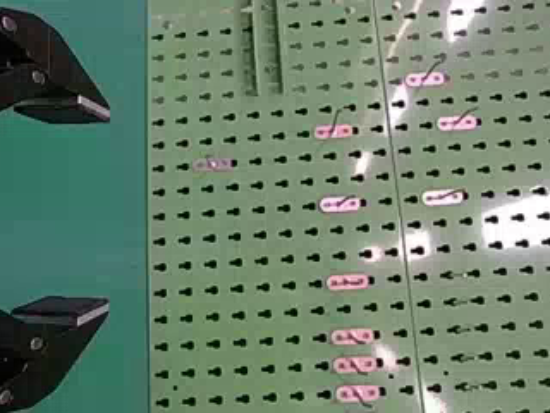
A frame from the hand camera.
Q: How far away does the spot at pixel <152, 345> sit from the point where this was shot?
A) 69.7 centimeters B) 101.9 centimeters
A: A
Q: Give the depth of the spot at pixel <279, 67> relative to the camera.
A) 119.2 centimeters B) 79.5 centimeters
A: B
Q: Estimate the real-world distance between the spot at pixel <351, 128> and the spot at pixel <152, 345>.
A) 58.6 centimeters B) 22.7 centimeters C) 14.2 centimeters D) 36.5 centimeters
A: A
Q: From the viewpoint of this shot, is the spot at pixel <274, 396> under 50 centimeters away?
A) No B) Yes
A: A
